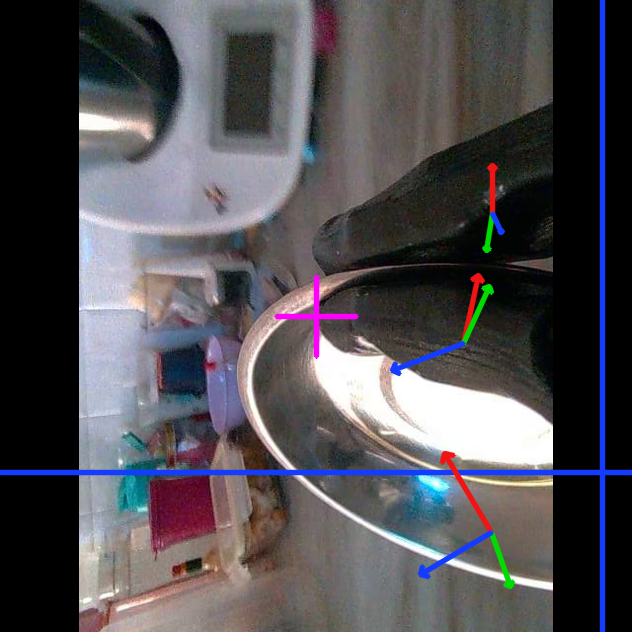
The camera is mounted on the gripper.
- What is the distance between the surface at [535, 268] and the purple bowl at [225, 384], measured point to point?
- 49.2 centimeters
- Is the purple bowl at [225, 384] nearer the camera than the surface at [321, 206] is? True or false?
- False
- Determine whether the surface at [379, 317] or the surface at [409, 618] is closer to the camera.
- The surface at [379, 317]
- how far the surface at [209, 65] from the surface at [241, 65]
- 3.2 centimeters
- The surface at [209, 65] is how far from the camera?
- 37.0 centimeters
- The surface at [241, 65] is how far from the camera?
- 36.4 centimeters
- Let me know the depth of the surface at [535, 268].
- 7.1 centimeters
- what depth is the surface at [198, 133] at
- 39.1 centimeters
